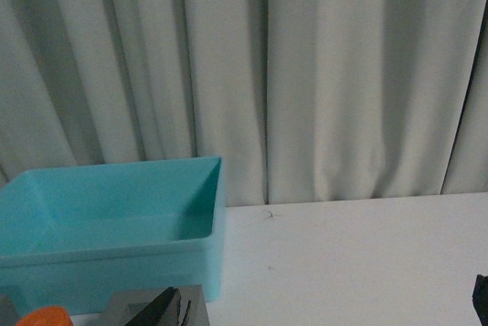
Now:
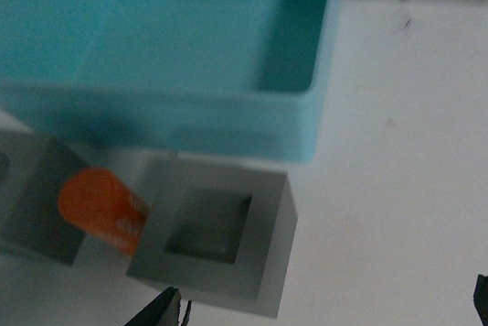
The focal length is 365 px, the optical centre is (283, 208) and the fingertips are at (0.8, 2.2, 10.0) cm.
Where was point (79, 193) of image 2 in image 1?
[35, 322]
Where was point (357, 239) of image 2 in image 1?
out of view
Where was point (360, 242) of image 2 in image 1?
out of view
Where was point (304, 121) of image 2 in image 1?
[210, 259]
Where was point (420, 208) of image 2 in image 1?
[301, 314]
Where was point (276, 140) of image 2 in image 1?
[190, 278]
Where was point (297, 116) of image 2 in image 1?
[204, 254]
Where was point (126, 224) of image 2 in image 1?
out of view
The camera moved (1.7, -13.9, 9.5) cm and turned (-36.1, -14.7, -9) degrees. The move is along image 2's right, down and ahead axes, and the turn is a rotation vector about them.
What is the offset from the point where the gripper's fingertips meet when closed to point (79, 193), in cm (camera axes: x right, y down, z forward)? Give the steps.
In image 1: (35, 322)
Lens distortion: small
Corrected for the turn = (35, 322) rotated by (36.1, 14.7, 9) degrees = (154, 54)
Shift in y = 54 - 193 = -139 px
Pixels from centre = 54 - 208 = -154 px
Depth = (focal length * move down - pixels from centre * move ahead) / shift = (365 * (-13.9) - (-154) * 9.5) / (-139) = (-5073.5 - (-1463)) / (-139) = -3610.5 / (-139) = 26.0 cm
Right of the camera ~ -14.7 cm
Down from the camera ~ -1.1 cm
Offset = (right, down, depth) - fingertips = (-14.7, -1.1, 26.0) - (0.8, 2.2, 10.0) = (-15.5, -3.3, 16.0) cm
Between the fingers? no
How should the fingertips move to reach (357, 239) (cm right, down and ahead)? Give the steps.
In image 1: out of view, so can't triangulate
Estimated depth ~ 30.9 cm
Right of the camera = (x - centre x) * depth / focal length = (357 - 283) * 30.9 / 365 = 6.3 cm
Down from the camera = (y - centre y) * depth / focal length = (239 - 208) * 30.9 / 365 = 2.6 cm
Offset = (right, down, depth) - fingertips = (6.3, 2.6, 30.9) - (0.8, 2.2, 10.0) = (5.5, 0.4, 20.9) cm
Between the fingers? no
